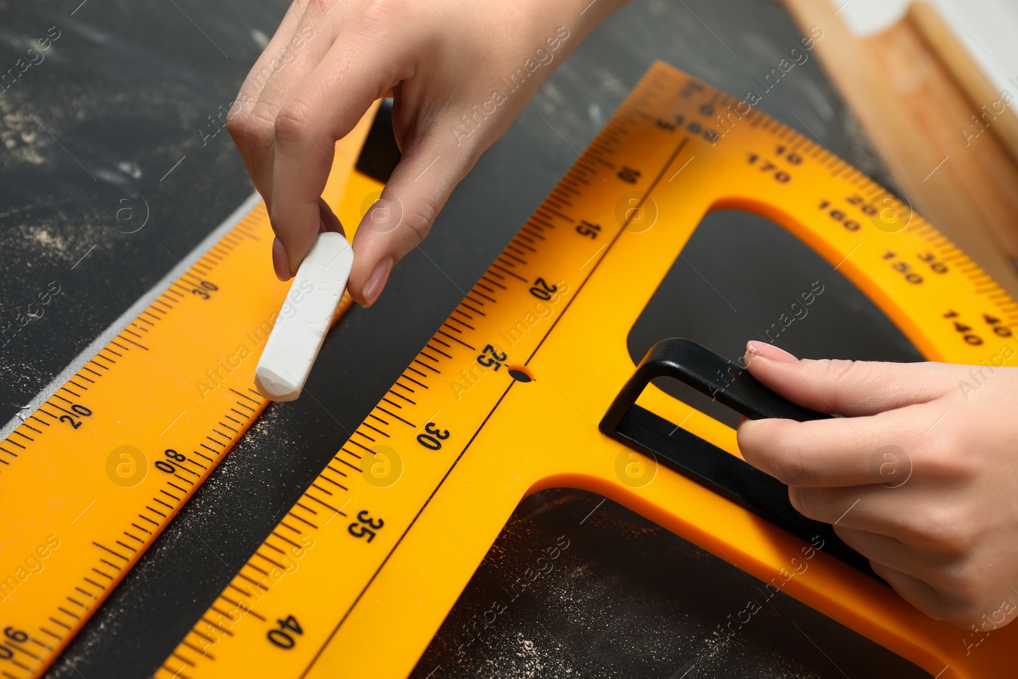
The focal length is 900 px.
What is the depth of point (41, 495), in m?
0.325
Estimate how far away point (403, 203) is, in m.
0.341
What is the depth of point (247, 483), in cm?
35.3
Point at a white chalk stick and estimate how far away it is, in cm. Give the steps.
Location: (303, 319)
Opposite edges: (271, 398), (340, 235)
Span in pixels = sqrt((340 - 271)^2 + (398 - 235)^2) = 177 px
Actual span: about 6.4 cm
Depth = focal length * actual span / span in pixels = 900 * 6.4 / 177 = 32.5 cm
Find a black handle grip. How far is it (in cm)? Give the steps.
Location: (710, 454)
Opposite edges: (636, 366), (878, 578)
Span in pixels = sqrt((878 - 636)^2 + (578 - 366)^2) = 322 px
Actual span: about 12.3 cm
Depth = focal length * actual span / span in pixels = 900 * 12.3 / 322 = 34.4 cm
